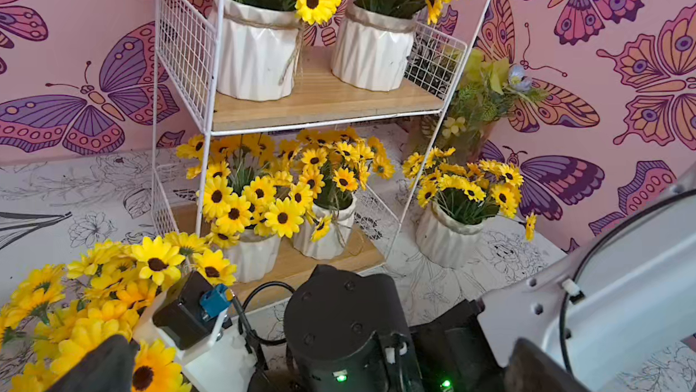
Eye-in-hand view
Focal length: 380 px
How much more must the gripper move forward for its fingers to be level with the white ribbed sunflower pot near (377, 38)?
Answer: Approximately 36.1 centimetres.
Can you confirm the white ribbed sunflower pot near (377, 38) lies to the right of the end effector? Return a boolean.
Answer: True
